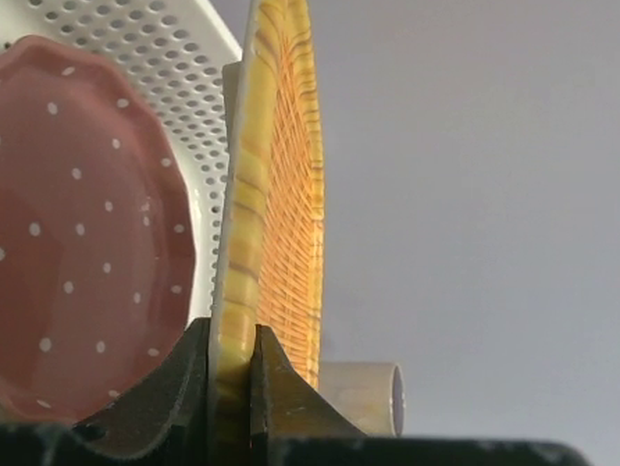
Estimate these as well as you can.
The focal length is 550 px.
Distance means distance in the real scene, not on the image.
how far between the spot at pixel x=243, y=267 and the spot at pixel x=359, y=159 30.7 cm
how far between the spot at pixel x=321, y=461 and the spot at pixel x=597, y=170 40.4 cm
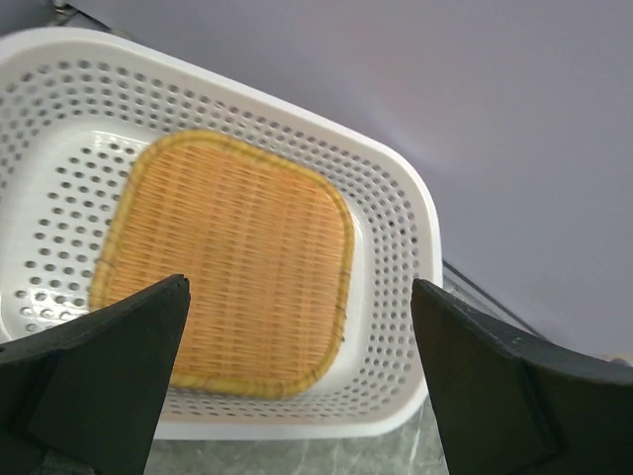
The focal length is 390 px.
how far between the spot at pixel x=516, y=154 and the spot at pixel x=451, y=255 17.8 cm
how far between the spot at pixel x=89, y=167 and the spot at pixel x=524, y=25 31.8 cm
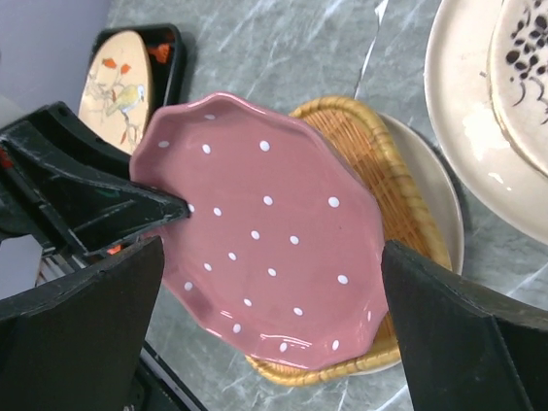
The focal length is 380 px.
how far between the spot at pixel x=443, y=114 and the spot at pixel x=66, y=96 62.6 cm
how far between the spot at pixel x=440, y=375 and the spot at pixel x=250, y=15 39.9 cm
